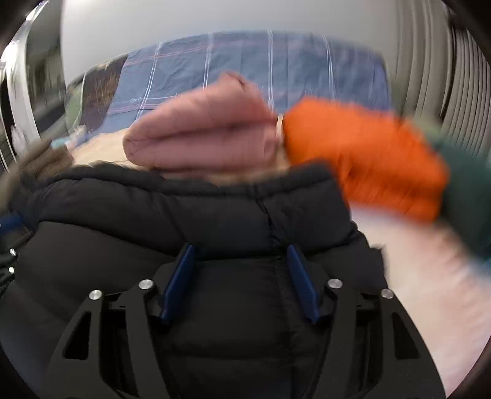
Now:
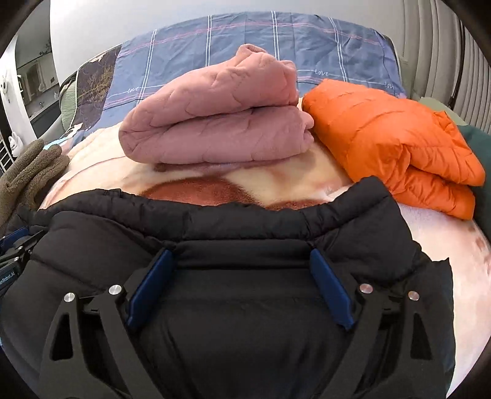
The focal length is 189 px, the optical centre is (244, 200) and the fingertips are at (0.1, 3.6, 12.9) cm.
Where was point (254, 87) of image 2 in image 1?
[227, 111]
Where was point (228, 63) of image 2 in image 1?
[208, 91]
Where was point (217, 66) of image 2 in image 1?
[200, 93]
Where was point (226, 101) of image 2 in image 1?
[205, 121]
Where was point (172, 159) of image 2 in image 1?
[163, 164]
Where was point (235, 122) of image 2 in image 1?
[213, 137]
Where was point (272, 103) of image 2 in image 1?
[244, 122]
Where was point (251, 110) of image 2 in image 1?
[227, 127]
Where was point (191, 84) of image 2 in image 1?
[179, 106]
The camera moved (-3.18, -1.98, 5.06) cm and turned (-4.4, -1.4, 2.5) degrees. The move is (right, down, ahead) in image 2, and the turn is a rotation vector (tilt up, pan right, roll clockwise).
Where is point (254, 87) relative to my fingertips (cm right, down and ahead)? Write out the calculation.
Same point in image 1: (227, 111)
Lens distortion: too large to triangulate
Estimated depth ≈ 15.4 cm
Right of the camera ≈ 1.0 cm
Down from the camera ≈ -10.5 cm
Offset = (right, down, depth) - fingertips = (1.0, -10.5, 15.4) - (0.1, 3.6, 12.9) = (0.9, -14.1, 2.5) cm
Between the fingers? no
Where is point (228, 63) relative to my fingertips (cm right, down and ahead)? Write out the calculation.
Same point in image 1: (208, 91)
Lens distortion: too large to triangulate
Estimated depth ≈ 17.2 cm
Right of the camera ≈ -1.7 cm
Down from the camera ≈ -15.4 cm
Offset = (right, down, depth) - fingertips = (-1.7, -15.4, 17.2) - (0.1, 3.6, 12.9) = (-1.8, -19.0, 4.3) cm
Between the fingers? no
